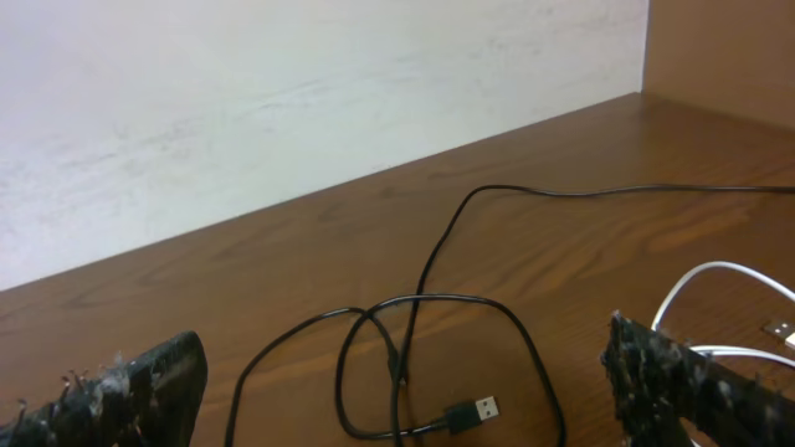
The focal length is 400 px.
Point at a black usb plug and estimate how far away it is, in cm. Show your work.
Location: (465, 415)
Edge pixels: (446, 422), (496, 405)
Size in the image = √((496 − 446)² + (422 − 405)²) = 53 px
Real size ≈ 3.3 cm
Depth = focal length × real size / size in the image = 400 × 3.3 / 53 = 24.9 cm
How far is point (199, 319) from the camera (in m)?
0.409
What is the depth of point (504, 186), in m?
0.502
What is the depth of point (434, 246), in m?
0.430
